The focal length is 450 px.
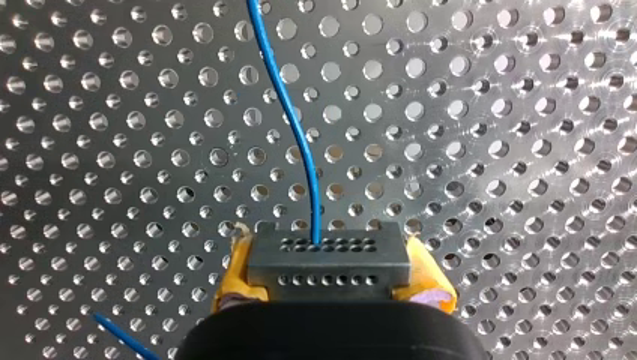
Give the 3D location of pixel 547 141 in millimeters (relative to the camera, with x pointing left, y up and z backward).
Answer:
(-110, 25, -220)

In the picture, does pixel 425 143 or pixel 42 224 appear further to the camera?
pixel 42 224

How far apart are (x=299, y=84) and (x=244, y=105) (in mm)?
30

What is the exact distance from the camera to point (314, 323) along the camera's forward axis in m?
0.08

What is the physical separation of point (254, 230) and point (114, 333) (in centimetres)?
11.0

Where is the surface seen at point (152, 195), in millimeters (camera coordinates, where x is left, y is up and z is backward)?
(92, -2, -247)

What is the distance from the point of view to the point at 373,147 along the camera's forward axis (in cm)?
22.7

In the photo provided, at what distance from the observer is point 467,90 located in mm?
215

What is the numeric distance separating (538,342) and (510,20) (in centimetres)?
17.4

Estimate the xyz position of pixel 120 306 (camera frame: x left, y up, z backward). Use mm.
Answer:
(118, -68, -269)

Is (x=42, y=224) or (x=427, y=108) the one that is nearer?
(x=427, y=108)

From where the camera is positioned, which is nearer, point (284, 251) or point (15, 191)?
point (284, 251)

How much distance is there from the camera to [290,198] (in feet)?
0.78

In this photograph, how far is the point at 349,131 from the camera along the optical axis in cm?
22.7

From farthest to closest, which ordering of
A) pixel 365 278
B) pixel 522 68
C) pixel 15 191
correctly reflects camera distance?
pixel 15 191
pixel 522 68
pixel 365 278

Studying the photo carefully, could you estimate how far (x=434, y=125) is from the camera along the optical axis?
0.22m

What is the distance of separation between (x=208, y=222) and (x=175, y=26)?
0.10m

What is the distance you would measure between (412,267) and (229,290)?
48mm

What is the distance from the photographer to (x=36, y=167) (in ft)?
0.80

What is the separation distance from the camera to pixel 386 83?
0.22m

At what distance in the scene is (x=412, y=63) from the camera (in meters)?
0.21

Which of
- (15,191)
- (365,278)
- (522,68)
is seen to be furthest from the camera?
(15,191)

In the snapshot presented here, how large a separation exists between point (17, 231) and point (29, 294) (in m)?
0.04
